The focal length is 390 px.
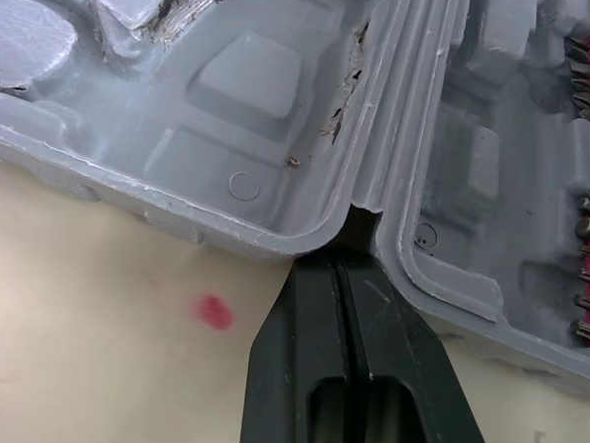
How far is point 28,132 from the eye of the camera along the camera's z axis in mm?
78

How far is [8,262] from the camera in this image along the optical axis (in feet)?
0.282

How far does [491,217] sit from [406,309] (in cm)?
6.3

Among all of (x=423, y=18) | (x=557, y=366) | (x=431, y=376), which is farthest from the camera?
(x=423, y=18)

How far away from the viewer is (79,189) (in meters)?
0.087

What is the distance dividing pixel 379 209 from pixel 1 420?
8.8 cm

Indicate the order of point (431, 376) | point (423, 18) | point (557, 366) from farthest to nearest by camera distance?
point (423, 18)
point (557, 366)
point (431, 376)

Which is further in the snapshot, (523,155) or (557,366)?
(523,155)

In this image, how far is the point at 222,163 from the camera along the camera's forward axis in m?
0.105

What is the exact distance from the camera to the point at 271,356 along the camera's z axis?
0.203 ft

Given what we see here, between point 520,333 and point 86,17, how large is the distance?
0.131m

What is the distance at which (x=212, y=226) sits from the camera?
7.8 centimetres

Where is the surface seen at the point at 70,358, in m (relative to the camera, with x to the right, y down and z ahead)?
(-0.047, 0.029, 0.082)

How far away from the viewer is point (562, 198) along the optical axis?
0.394 feet

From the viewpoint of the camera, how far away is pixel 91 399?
0.081m

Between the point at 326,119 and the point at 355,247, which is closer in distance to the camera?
the point at 355,247

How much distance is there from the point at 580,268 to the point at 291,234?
91mm

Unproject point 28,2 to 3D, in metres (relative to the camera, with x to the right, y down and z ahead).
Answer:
(-0.065, -0.054, 0.094)

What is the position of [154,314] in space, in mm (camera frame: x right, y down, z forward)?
(-33, 22, 92)

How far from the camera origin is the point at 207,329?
93 mm

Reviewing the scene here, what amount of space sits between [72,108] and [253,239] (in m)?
0.062

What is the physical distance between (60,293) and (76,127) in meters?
0.038
